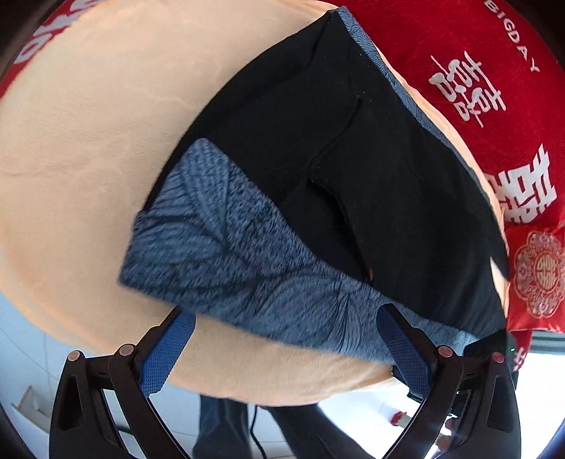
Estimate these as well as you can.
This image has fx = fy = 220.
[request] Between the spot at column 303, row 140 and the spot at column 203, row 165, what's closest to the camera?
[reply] That's the spot at column 203, row 165.
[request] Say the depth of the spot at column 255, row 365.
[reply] Roughly 11.8 centimeters.
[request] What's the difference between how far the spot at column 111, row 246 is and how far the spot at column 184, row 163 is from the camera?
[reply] It's 2.2 centimeters deeper.
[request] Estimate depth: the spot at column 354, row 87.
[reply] About 14.4 centimeters.
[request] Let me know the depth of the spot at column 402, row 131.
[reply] About 18.9 centimeters from the camera.
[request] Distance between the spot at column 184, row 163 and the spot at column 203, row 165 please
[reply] Just about 0.7 centimeters.
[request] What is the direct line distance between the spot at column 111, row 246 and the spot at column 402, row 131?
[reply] Somewhere around 26.8 centimeters.
